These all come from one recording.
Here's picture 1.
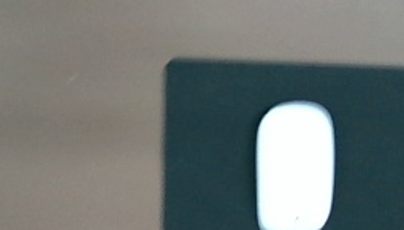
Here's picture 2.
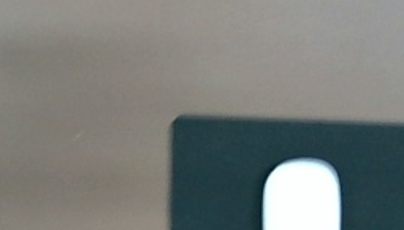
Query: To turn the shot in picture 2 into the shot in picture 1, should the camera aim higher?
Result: No
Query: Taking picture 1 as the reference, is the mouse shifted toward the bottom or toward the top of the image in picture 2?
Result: Toward the bottom
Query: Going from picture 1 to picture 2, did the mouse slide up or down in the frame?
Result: Down
